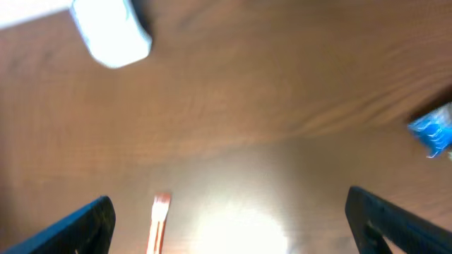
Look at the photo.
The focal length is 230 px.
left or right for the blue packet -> right
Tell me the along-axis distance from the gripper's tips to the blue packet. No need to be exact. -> 0.25 meters
